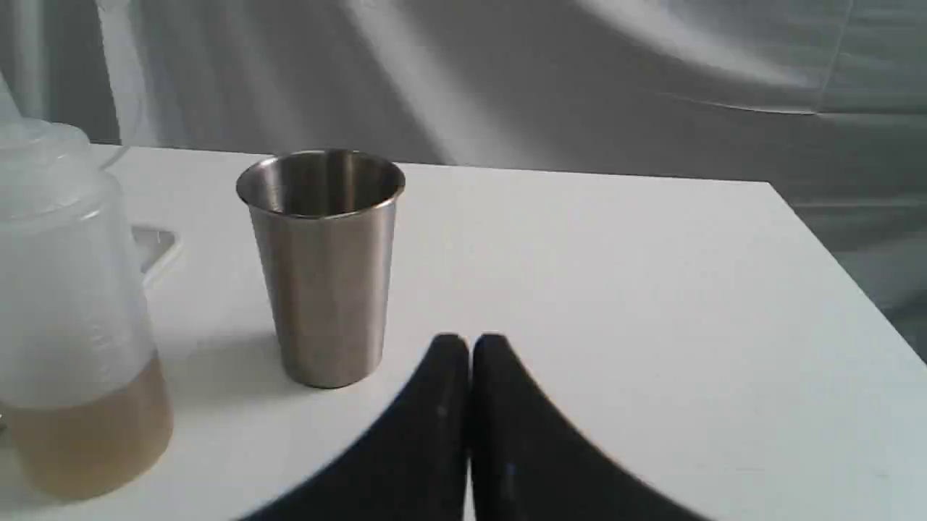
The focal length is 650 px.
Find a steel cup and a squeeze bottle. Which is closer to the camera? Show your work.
Steel cup: at (323, 268), depth ≈ 33.6 cm
Squeeze bottle: at (69, 318), depth ≈ 27.2 cm
Compare the depths: 27.2 < 33.6
Closer to the camera: squeeze bottle
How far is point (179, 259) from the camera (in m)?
0.50
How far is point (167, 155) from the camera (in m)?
0.66
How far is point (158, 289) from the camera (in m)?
0.46
